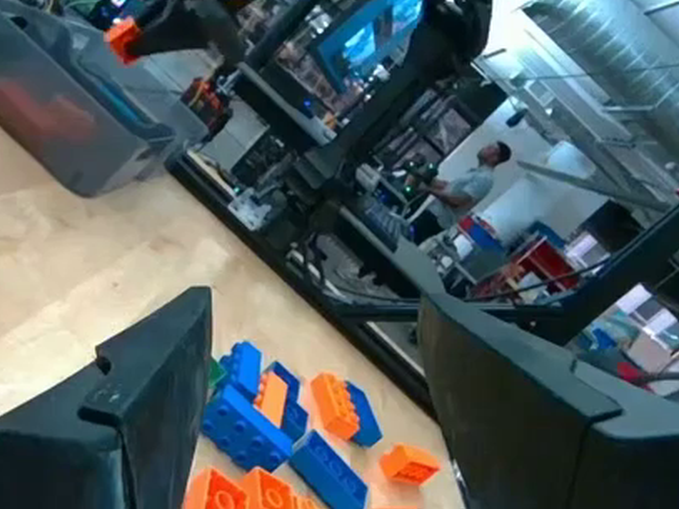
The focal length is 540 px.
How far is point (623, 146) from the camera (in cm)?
460.0
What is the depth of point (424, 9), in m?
0.69
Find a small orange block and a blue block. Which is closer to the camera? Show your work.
Small orange block: at (407, 463), depth ~ 53.3 cm
Blue block: at (317, 464), depth ~ 42.2 cm
Compare the depths: 42.2 < 53.3
Answer: blue block
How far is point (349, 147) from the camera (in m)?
0.73
